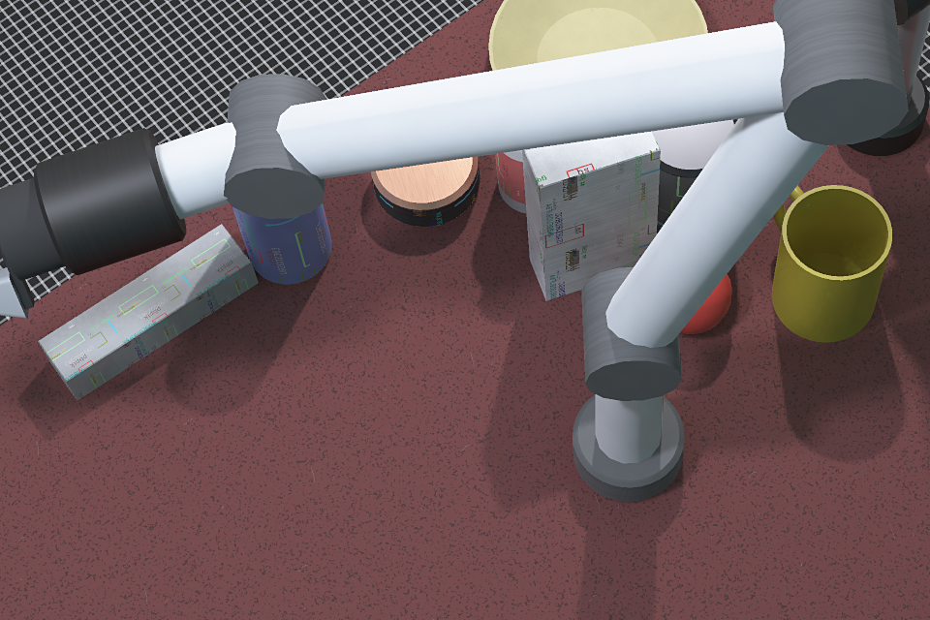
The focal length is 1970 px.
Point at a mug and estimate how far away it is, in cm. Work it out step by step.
Location: (832, 248)
Endpoints: (831, 341), (833, 185)
Apparent size = √((833 - 831)² + (341 - 185)²) = 156 px
Physical size ≈ 12.2 cm
Depth = focal length × physical size / apparent size = 1970 × 12.2 / 156 = 154.1 cm
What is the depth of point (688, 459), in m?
1.453
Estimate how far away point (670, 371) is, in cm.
125.7
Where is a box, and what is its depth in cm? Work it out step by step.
Location: (149, 312)
Endpoints: (56, 371), (242, 251)
Apparent size = √((242 - 56)² + (371 - 251)²) = 221 px
Physical size ≈ 16.8 cm
Depth = focal length × physical size / apparent size = 1970 × 16.8 / 221 = 149.8 cm
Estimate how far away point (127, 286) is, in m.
1.509
